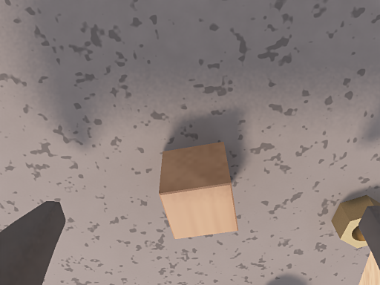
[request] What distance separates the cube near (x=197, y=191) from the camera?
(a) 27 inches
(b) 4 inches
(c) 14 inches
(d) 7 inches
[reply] (b)
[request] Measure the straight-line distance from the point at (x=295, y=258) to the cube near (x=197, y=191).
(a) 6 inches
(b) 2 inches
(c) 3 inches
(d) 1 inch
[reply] (c)
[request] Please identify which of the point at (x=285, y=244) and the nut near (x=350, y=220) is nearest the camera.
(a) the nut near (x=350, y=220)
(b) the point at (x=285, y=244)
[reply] (a)
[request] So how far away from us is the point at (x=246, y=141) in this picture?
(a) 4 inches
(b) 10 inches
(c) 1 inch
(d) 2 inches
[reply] (a)
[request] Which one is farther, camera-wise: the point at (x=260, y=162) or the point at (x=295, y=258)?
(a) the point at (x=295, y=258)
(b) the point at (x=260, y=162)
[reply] (a)
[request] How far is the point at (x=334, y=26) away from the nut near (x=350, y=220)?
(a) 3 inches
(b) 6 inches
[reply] (a)
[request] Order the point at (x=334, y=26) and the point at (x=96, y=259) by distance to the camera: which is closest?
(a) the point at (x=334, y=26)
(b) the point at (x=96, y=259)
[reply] (a)
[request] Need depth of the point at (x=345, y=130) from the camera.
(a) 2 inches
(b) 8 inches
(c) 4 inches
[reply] (c)
